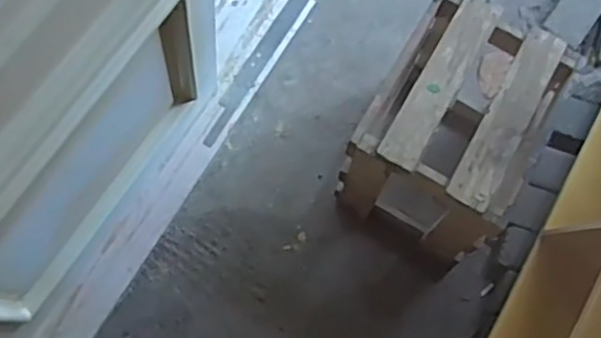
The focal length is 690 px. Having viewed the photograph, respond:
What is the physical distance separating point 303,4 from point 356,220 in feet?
1.903

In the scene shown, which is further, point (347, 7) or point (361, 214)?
point (347, 7)

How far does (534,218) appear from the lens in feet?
5.091

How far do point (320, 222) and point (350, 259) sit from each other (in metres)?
0.108

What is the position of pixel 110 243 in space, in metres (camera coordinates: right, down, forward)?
(-0.420, 0.166, 1.564)

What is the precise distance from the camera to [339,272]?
157.1 centimetres

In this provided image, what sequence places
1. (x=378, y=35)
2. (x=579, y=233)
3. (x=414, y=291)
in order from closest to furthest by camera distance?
(x=579, y=233)
(x=414, y=291)
(x=378, y=35)

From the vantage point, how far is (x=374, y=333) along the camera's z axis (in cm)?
154.2

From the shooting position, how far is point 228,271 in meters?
1.579

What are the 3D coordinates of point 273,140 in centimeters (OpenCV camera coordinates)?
(-6.2, -6.8, 164.0)

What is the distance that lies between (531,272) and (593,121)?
0.391 meters

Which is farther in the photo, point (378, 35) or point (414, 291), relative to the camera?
point (378, 35)

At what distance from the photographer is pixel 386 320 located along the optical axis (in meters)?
1.555

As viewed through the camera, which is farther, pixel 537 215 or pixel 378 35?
pixel 378 35

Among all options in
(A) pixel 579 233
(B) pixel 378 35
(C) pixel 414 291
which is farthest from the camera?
(B) pixel 378 35

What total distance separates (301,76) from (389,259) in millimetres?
497

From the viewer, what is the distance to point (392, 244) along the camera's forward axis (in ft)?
5.190

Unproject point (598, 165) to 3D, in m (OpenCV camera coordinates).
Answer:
(0.695, -0.007, 1.571)

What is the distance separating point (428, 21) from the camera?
1349 mm

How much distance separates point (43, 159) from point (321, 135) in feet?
2.625

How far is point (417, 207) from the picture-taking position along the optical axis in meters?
1.490

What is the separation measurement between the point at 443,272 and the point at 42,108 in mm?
976

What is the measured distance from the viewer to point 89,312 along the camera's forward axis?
1.551 metres
